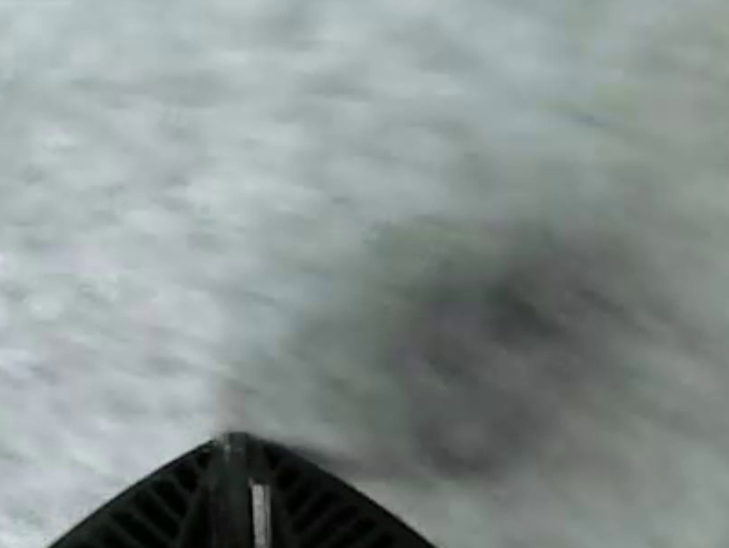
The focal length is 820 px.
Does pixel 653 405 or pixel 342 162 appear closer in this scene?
pixel 342 162

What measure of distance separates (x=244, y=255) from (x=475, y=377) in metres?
0.045

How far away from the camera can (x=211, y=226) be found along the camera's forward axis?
0.121 m

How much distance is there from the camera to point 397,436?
144mm

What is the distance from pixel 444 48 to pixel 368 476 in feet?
0.245

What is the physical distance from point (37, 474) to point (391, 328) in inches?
2.60

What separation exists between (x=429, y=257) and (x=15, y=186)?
62 mm

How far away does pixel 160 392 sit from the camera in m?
0.134

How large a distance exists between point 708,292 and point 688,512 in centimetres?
4.6

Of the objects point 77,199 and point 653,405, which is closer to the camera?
point 77,199

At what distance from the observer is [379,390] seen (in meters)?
0.139

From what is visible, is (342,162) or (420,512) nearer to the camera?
(342,162)

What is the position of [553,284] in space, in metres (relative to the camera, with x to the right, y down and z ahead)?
(0.030, 0.002, 0.134)

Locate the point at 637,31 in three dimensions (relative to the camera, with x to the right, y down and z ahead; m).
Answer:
(0.036, -0.032, 0.118)

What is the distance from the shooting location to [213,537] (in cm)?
11.4

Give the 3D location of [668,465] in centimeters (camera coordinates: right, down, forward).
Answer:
(5.4, 3.4, 15.3)

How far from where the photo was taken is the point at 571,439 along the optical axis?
149mm

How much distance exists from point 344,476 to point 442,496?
1.9 cm

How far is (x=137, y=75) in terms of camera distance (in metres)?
0.110

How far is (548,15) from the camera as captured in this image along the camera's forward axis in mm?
114

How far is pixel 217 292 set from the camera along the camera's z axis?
126 mm
